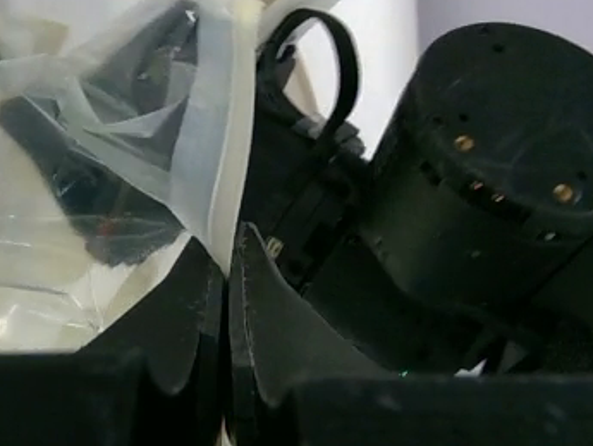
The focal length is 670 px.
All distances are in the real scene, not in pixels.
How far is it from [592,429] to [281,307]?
2.56 inches

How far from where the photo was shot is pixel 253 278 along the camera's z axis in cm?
10.9

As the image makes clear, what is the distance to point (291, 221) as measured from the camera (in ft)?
0.694

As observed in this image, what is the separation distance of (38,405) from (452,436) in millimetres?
20

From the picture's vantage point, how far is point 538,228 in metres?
0.150

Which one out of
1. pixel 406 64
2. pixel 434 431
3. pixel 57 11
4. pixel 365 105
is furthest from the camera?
pixel 406 64

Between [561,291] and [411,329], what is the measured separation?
4.8 centimetres

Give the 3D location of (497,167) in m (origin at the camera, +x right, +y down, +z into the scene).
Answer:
(0.042, -0.012, 0.146)

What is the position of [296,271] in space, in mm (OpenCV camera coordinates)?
(0, 15, 216)

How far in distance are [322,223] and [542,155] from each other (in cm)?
7.7

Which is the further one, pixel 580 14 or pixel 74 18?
pixel 580 14

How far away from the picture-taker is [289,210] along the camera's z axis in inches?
8.31

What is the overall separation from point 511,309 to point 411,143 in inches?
2.16

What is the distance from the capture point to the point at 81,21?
347mm

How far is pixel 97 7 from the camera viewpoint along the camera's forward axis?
1.162 ft

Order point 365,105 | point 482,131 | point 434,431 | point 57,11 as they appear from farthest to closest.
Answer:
point 365,105 → point 57,11 → point 482,131 → point 434,431

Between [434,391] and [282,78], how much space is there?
7.85 inches

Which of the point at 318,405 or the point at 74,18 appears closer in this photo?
the point at 318,405

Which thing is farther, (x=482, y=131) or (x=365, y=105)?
(x=365, y=105)

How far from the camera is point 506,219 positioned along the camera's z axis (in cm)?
15.0

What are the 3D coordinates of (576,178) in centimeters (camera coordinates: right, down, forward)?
(5.9, -1.0, 14.9)

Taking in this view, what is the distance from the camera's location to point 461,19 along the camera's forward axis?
2.212 feet

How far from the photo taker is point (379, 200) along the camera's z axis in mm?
178
